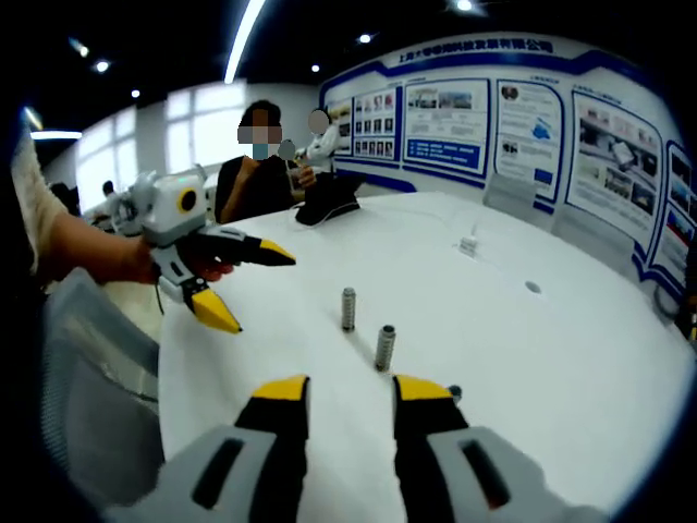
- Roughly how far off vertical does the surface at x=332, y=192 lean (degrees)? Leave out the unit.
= 29
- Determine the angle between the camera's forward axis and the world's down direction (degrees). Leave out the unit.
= 62
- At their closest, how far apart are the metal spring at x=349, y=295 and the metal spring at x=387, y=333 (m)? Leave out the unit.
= 0.058
